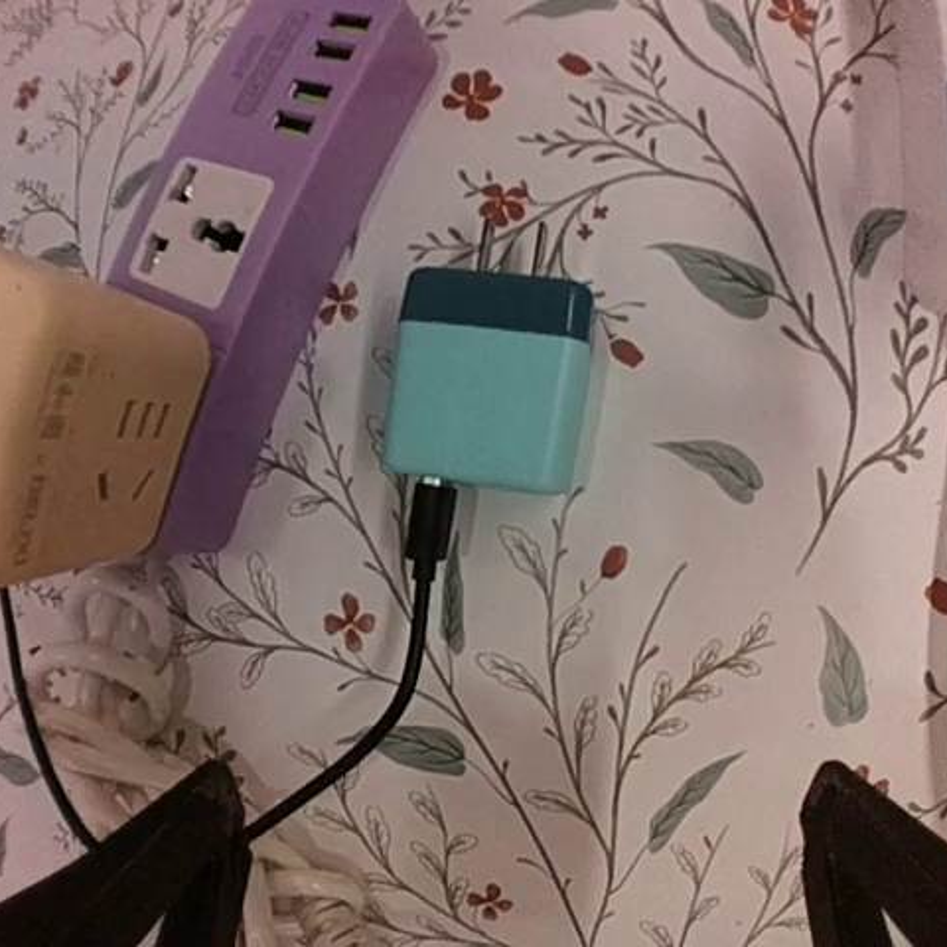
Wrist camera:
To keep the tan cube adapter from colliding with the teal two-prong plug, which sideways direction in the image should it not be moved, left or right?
right

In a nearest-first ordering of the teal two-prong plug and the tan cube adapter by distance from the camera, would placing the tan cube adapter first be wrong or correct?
correct

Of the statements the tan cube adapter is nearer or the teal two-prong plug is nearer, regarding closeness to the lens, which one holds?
the tan cube adapter is nearer

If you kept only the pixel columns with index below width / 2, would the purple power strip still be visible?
yes

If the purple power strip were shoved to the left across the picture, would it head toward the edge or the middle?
the edge

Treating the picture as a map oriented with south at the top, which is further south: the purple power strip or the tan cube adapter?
the purple power strip

